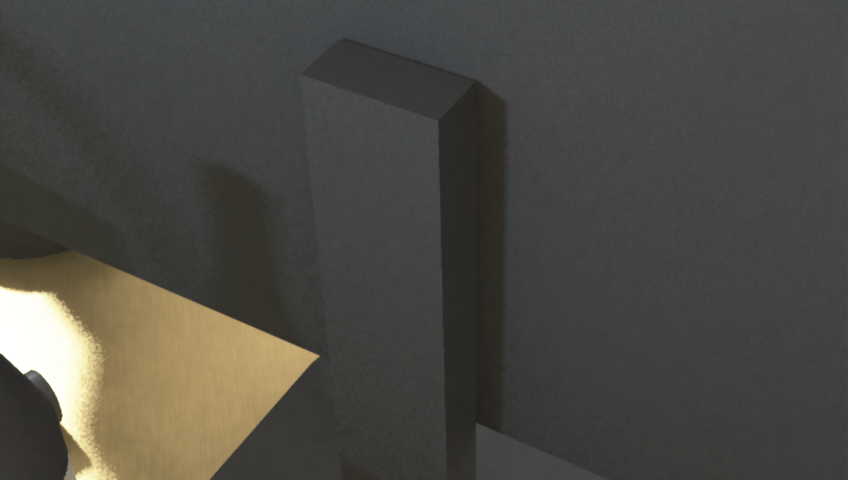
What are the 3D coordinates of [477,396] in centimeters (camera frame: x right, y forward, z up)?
(2.2, 58.0, -6.5)

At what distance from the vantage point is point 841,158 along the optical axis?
415 mm

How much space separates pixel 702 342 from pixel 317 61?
0.550 ft

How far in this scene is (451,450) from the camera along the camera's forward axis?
1.882ft

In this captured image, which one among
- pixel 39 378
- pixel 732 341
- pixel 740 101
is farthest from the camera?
pixel 39 378

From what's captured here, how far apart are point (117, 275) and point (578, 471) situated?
0.302 metres

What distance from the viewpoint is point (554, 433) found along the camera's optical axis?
56.8cm

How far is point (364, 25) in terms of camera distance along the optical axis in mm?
485

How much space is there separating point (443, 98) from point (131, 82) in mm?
169

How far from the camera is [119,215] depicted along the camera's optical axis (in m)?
0.640

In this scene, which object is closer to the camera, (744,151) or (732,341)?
(744,151)

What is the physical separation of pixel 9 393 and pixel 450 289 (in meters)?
0.171

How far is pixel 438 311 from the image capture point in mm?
516

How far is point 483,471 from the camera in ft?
2.258

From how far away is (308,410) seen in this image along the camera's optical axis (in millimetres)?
721

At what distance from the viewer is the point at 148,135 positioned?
1.939 feet

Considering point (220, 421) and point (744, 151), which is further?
point (220, 421)

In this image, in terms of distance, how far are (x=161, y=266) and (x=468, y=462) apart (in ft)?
0.563

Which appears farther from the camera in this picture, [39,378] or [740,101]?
[39,378]

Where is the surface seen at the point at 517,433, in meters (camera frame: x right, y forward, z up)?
(0.039, 0.581, -0.081)

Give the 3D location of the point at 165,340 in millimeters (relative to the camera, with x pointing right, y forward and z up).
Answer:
(-144, 775, -56)

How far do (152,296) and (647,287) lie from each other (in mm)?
391

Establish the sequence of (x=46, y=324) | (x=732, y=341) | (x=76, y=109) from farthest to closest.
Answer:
(x=46, y=324) → (x=76, y=109) → (x=732, y=341)
